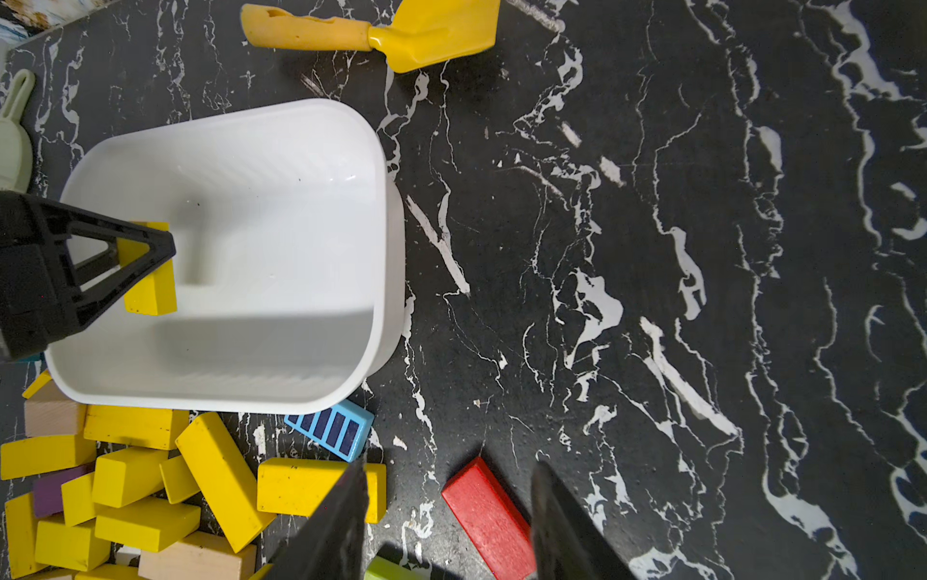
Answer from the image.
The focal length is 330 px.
What vertical offset, in the gripper frame, lies between the red wooden bar at x=492, y=507 and the gripper's approach axis? Answer in a sentence.
In the gripper's frame, the red wooden bar at x=492, y=507 sits relative to its pointing line, up or down, at 101 mm down.
If we only count the gripper's forward direction, how far is the yellow plastic shovel from the fingertips? Answer in a sentence.
Along where the gripper points, the separation between its tips and the yellow plastic shovel is 236 mm.
How far off is the yellow bar at x=300, y=485 from whoever took this picture? Answer in a sentence.
The yellow bar at x=300, y=485 is at a depth of 220 mm.
fingers -> the tray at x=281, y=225: lateral, vertical, depth? Answer in a sentence.
Measured from the fingertips in the gripper frame, the tray lies 133 mm to the left, 19 mm up and 186 mm forward.
Relative to the gripper, how far over to the left or right is the yellow plastic shovel? Answer in a sentence.
I need to move sideways to line up with the yellow plastic shovel, and the move is 61 mm to the left.
how far forward along the approach axis is the red wooden bar at x=492, y=507 relative to the finger tips
Answer in a sentence.
In the pointing direction, the distance still to close between the jaws and the red wooden bar at x=492, y=507 is 56 mm.
